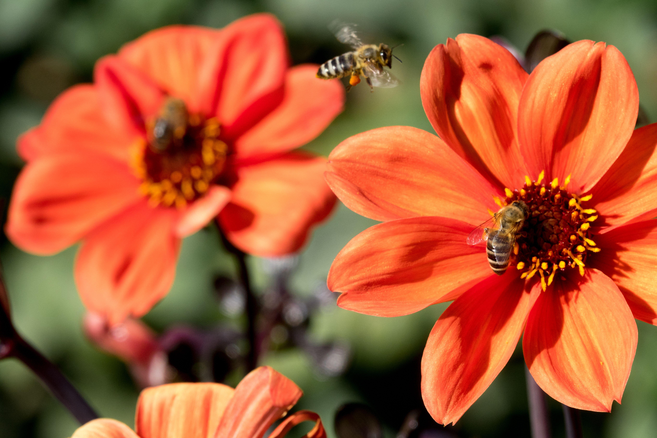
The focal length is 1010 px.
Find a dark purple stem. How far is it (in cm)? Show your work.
Position in the image: (249, 305)
Opposite edges: (221, 232), (257, 365)
Span in pixels = sqrt((257 - 221)^2 + (365 - 232)^2) = 138 px
Real span: about 2.7 cm
Depth = focal length * real span / span in pixels = 1010 * 2.7 / 138 = 19.8 cm
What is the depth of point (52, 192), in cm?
21.0
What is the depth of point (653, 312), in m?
0.155
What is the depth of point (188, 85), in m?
0.226
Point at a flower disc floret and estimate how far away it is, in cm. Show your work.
Position in the image: (552, 228)
Opposite edges: (542, 172), (550, 284)
Span in pixels = sqrt((550 - 542)^2 + (284 - 172)^2) = 112 px
Real span: about 1.9 cm
Depth = focal length * real span / span in pixels = 1010 * 1.9 / 112 = 17.1 cm
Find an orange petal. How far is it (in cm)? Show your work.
Position in the image: (407, 177)
Opposite edges: (328, 160), (498, 193)
Span in pixels = sqrt((498 - 328)^2 + (193 - 160)^2) = 173 px
Real span: about 2.8 cm
Depth = focal length * real span / span in pixels = 1010 * 2.8 / 173 = 16.3 cm
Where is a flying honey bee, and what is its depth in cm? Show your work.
Position in the image: (359, 60)
Opposite edges: (328, 26), (399, 80)
Span in pixels = sqrt((399 - 328)^2 + (80 - 26)^2) = 89 px
Real span: about 1.7 cm
Depth = focal length * real span / span in pixels = 1010 * 1.7 / 89 = 19.3 cm
